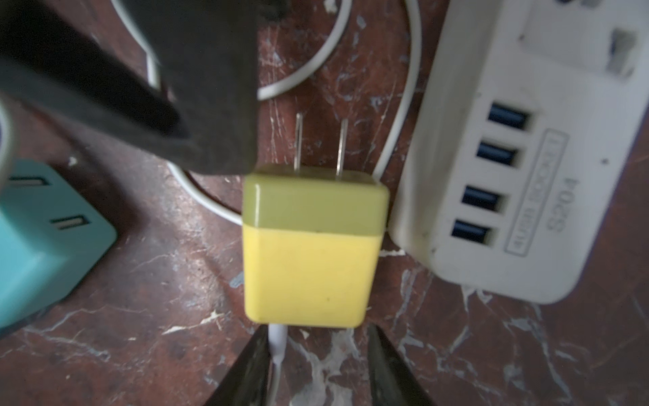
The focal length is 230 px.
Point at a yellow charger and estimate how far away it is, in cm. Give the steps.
Pixel: (312, 253)
Edge pixels: (242, 216), (385, 224)
Apparent size = sqrt((385 - 242)^2 + (224 - 216)^2) = 143 px
Actual size: about 4.0 cm
Depth = focal length * actual size / apparent size = 230 * 4.0 / 143 = 6.4 cm
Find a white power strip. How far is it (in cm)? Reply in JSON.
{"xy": [526, 182], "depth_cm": 6.4}
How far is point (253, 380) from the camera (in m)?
0.071
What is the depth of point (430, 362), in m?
0.106
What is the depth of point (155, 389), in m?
0.103
